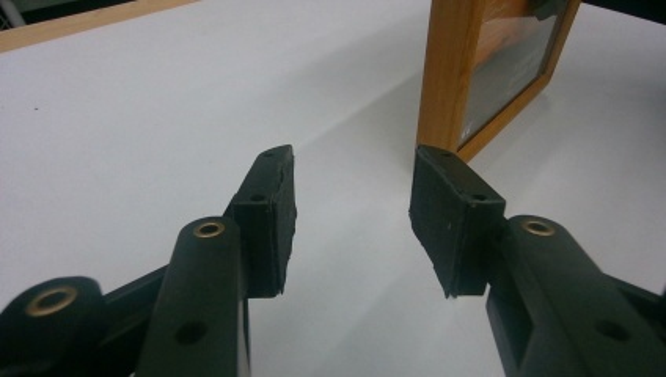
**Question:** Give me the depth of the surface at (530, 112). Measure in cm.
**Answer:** 27.9 cm

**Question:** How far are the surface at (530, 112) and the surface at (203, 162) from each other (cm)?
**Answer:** 25.7 cm

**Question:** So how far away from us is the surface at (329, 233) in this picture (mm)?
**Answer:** 186 mm

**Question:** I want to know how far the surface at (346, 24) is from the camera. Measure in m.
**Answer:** 0.374 m

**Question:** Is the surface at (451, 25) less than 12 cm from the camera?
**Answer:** nope

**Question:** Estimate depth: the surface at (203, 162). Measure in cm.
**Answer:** 21.7 cm

